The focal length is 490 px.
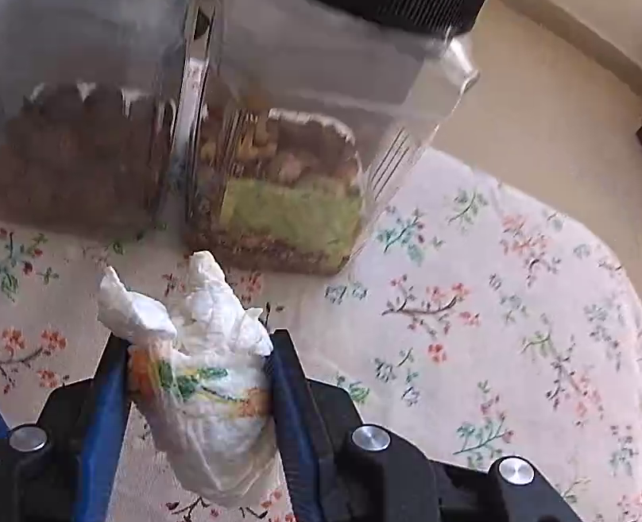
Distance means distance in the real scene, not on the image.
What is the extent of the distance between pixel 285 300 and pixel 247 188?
6.0 cm

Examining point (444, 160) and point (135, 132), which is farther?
point (444, 160)

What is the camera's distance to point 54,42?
0.427 ft

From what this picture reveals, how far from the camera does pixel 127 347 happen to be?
105mm

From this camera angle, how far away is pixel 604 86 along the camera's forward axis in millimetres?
1323

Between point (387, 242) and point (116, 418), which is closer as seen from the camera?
point (116, 418)

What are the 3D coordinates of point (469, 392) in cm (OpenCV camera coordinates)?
(8.2, 6.9, 24.7)

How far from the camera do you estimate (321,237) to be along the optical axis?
0.232 m

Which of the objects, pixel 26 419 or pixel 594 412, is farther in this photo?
pixel 594 412

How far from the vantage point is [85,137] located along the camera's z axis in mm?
171

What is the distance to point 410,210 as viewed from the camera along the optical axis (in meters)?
0.299

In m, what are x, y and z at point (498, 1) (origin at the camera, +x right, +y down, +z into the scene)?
(0.620, -0.797, 1.353)

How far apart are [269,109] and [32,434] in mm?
135

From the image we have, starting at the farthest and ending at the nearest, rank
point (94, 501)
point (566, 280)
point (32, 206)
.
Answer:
point (566, 280), point (32, 206), point (94, 501)

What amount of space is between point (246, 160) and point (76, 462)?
14.7 cm

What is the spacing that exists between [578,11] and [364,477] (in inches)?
70.49

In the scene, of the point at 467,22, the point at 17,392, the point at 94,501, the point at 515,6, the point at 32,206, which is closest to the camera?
the point at 94,501

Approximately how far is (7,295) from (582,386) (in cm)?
33.0

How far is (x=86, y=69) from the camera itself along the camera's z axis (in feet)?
0.470

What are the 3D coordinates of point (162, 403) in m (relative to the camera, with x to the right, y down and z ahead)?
(-0.032, 0.031, 0.097)

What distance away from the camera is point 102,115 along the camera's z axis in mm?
164

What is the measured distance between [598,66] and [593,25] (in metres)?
0.143

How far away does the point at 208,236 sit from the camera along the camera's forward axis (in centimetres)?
22.2
